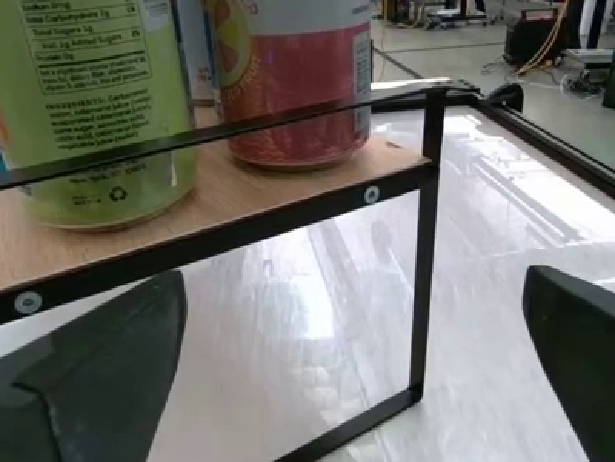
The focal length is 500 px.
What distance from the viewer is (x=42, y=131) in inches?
5.98

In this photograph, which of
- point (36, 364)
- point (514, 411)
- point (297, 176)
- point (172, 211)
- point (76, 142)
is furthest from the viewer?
point (514, 411)

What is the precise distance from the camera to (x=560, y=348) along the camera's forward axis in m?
0.095

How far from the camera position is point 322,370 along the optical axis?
313 mm

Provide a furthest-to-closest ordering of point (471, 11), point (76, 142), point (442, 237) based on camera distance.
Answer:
point (471, 11)
point (442, 237)
point (76, 142)

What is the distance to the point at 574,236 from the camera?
0.423 metres

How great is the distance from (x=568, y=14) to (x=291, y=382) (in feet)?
14.496

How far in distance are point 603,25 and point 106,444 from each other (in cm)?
475.0

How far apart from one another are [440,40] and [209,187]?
5.381 m

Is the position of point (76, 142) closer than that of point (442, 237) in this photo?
Yes

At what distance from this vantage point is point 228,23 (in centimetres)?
18.1

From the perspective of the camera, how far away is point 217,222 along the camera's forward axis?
7.04 inches

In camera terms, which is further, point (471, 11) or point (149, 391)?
point (471, 11)

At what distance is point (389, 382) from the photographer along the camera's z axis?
0.301 meters

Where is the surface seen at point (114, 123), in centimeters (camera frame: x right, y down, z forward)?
(-6.1, -3.4, 15.6)

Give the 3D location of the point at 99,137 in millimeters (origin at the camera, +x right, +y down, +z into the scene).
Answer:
(-66, -29, 155)

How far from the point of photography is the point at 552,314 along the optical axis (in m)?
0.098

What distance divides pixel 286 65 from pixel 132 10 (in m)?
0.057

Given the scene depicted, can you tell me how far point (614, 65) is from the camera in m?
3.448

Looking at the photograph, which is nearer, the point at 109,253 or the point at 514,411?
the point at 109,253

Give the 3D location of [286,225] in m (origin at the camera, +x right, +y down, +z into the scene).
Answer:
(-0.008, -0.002, 0.191)

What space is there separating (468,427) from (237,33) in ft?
0.756

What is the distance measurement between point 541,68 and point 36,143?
15.453 feet
